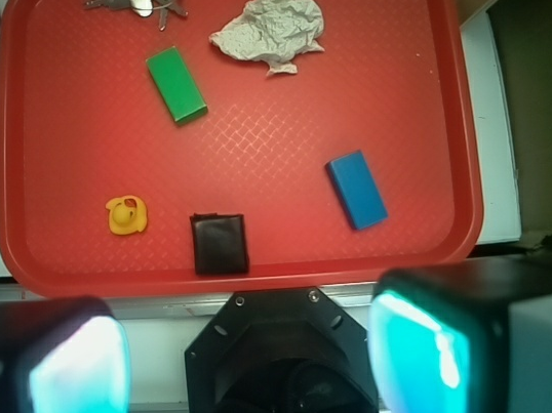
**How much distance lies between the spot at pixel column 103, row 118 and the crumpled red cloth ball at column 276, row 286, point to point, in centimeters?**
Not in frame.

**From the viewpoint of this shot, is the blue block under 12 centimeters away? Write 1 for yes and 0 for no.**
0

